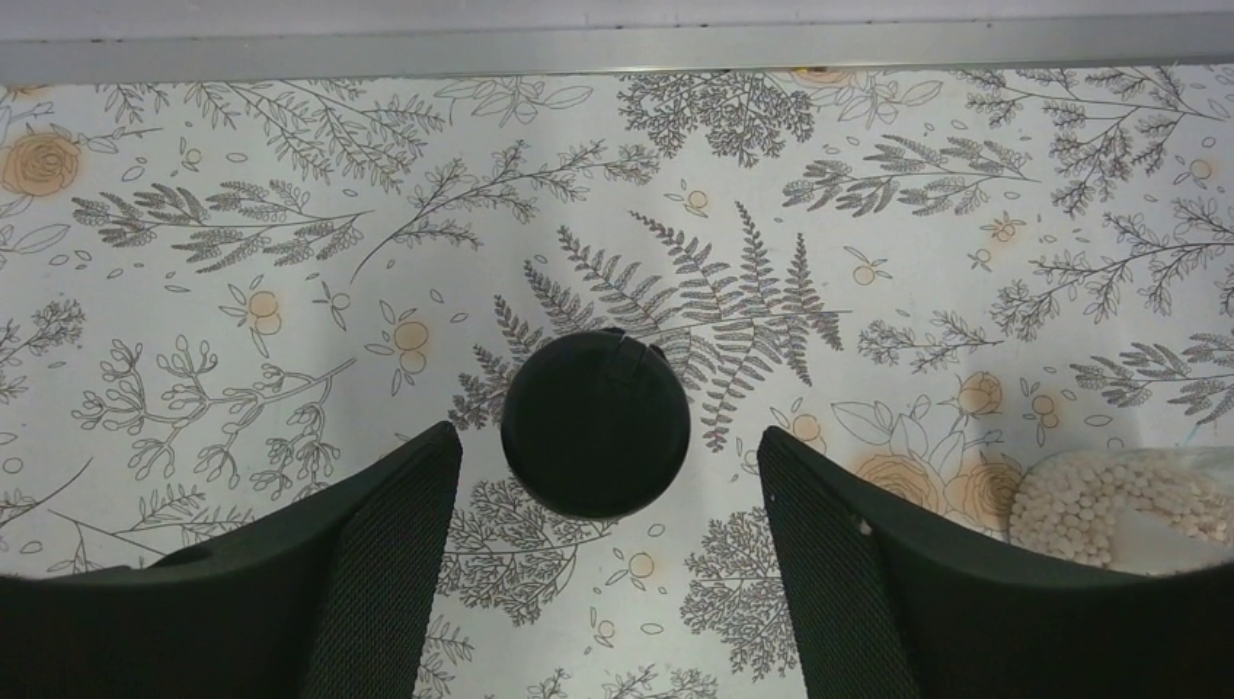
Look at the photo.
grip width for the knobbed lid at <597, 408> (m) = 0.040
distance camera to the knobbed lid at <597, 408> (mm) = 133
